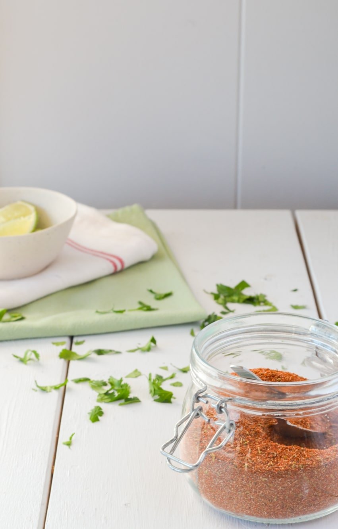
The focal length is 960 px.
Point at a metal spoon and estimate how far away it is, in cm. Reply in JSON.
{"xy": [282, 422], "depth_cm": 52.7}
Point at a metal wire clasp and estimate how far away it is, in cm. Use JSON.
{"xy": [189, 420], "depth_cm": 53.3}
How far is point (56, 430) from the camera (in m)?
0.623
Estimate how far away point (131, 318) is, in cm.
75.1
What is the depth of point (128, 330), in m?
0.751
